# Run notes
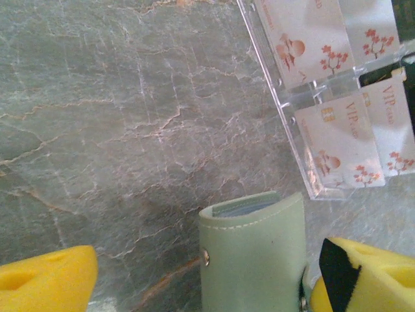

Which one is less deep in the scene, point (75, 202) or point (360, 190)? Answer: point (75, 202)
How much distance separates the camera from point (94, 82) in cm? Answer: 13.0
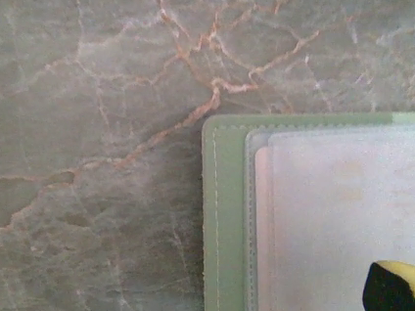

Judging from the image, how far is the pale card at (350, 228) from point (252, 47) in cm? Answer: 6.2
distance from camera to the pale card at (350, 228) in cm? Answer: 11.8
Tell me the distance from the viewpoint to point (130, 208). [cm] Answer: 12.3
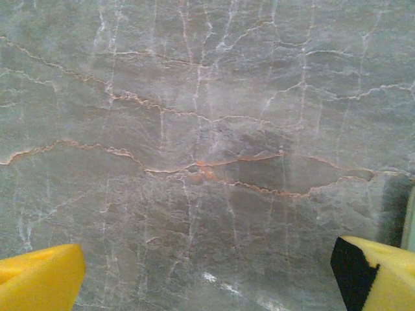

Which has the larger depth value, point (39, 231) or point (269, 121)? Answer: point (39, 231)
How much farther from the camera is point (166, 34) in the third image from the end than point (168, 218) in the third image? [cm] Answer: 3.7
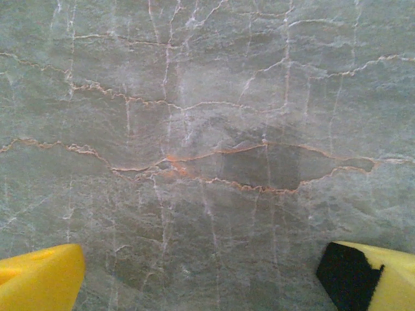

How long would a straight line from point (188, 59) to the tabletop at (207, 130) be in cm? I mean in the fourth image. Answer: 2.9
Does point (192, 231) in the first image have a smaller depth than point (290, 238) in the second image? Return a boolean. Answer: False
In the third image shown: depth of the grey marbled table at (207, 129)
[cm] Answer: 11.6
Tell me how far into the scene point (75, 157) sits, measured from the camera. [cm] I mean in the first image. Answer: 12.4
